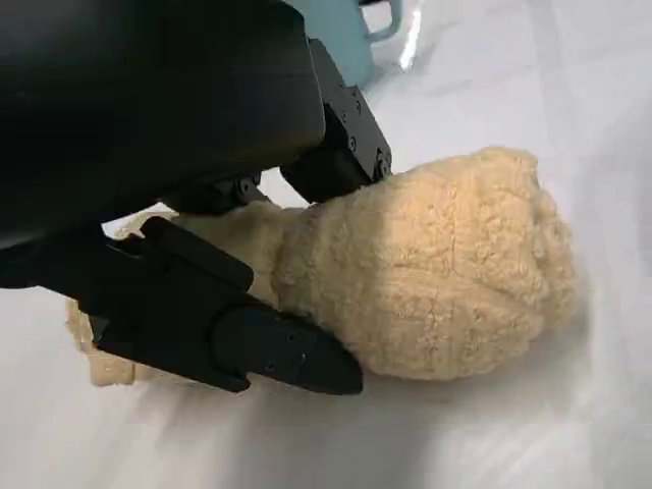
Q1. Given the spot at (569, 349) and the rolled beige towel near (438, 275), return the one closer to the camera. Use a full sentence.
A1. Between the spot at (569, 349) and the rolled beige towel near (438, 275), the one that comes first in depth is the rolled beige towel near (438, 275).

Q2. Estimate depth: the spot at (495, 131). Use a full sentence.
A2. The spot at (495, 131) lies at roughly 20.3 centimetres from the camera.

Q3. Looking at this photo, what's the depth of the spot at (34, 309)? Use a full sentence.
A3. The distance from the camera to the spot at (34, 309) is 29.4 centimetres.

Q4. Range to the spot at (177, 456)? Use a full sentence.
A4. The spot at (177, 456) is at a depth of 15.8 centimetres.

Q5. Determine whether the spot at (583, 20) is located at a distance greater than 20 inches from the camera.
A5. No.

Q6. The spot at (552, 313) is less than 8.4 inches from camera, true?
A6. Yes.

